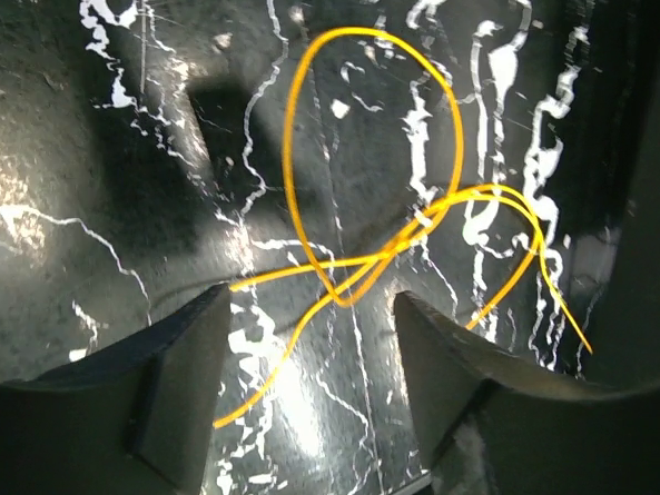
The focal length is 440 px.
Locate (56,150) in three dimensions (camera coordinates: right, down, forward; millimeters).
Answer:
(-85, -30, 131)

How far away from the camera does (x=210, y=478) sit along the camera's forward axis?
21.7 centimetres

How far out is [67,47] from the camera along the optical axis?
0.12 metres

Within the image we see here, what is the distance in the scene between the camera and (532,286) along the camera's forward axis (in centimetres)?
26.4

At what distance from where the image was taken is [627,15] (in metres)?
0.21

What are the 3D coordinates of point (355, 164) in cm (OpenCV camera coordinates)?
(1.0, -3.4, 17.8)

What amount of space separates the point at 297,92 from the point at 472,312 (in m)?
0.16

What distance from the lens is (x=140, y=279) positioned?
0.523ft

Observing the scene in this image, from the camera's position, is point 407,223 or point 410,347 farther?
point 407,223

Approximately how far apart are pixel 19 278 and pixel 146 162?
0.06 meters

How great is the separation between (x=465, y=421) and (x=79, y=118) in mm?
134

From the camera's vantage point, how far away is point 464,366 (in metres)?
0.08

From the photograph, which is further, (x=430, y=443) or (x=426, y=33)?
(x=426, y=33)

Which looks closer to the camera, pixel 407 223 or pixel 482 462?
pixel 482 462

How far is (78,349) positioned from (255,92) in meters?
0.12

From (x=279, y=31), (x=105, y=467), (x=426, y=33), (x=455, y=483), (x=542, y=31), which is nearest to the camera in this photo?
(x=105, y=467)

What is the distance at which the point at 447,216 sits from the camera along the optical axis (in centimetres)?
21.1

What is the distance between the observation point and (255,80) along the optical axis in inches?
5.82

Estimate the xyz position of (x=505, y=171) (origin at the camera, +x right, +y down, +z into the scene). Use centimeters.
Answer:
(8.7, -3.7, 21.5)

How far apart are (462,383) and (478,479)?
16 millimetres

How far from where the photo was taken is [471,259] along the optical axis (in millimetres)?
231

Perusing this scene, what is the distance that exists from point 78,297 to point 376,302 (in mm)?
129

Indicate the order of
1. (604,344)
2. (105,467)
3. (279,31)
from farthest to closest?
(604,344) > (279,31) > (105,467)
